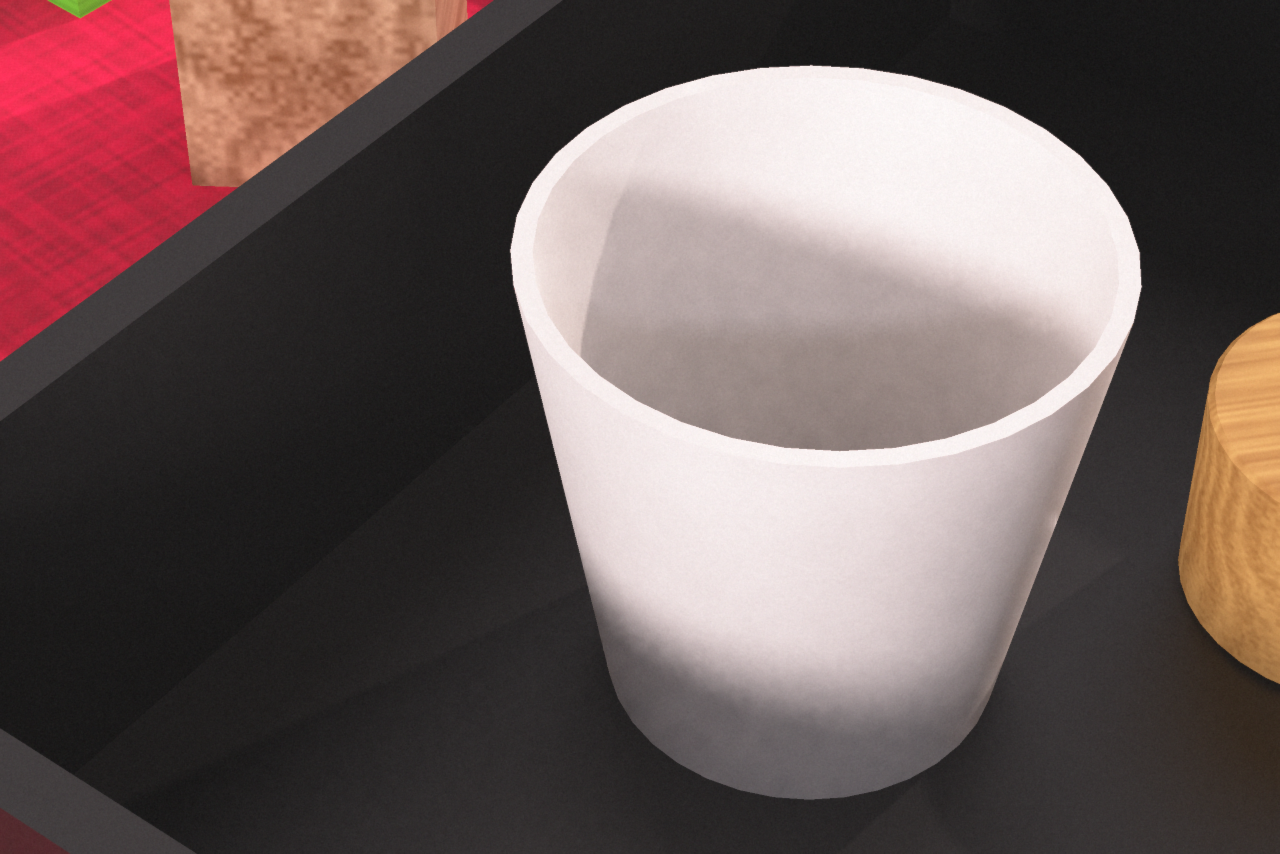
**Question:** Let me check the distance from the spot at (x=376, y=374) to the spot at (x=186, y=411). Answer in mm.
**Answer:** roughly 46 mm

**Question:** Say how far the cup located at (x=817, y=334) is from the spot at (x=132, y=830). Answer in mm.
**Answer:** roughly 158 mm

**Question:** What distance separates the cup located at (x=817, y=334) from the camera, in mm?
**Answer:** roughly 456 mm

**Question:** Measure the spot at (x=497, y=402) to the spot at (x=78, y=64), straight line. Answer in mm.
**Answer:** roughly 133 mm

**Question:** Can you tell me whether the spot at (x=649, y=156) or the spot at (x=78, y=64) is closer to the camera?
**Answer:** the spot at (x=649, y=156)

